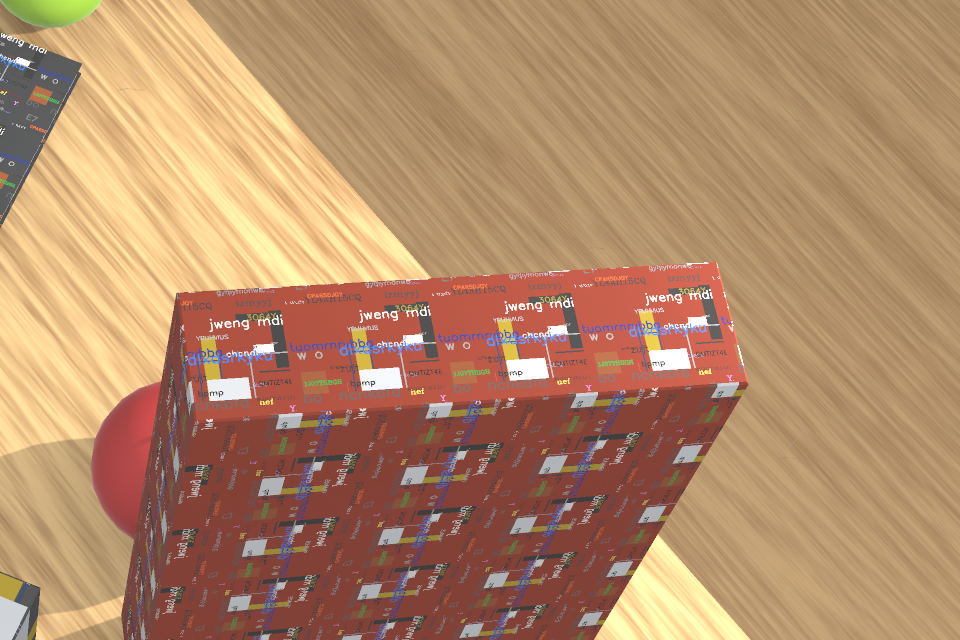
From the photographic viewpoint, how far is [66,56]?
1.213m

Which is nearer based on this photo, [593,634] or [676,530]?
[593,634]

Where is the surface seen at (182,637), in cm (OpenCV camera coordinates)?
(-11.9, 12.7, 97.0)

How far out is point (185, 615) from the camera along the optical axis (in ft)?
3.119

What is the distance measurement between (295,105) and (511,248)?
25.6 centimetres

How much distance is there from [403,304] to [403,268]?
13.57 inches

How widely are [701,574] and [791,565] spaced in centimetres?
8.8

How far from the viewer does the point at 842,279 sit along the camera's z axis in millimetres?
2394

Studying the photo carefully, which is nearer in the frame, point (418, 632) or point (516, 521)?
point (516, 521)

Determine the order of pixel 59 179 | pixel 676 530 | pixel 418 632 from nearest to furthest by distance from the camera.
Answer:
pixel 418 632 < pixel 59 179 < pixel 676 530

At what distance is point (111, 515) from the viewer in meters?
1.058

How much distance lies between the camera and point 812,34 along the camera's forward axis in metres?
2.544

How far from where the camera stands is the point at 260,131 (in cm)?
121.3

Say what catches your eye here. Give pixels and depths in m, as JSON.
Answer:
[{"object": "box", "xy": [424, 453], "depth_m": 0.860}]

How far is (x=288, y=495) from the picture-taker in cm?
87.0

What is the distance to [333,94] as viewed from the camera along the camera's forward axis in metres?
2.386

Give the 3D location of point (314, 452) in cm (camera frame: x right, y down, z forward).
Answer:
(-5.8, 4.6, 84.3)

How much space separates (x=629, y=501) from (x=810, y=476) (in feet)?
4.490
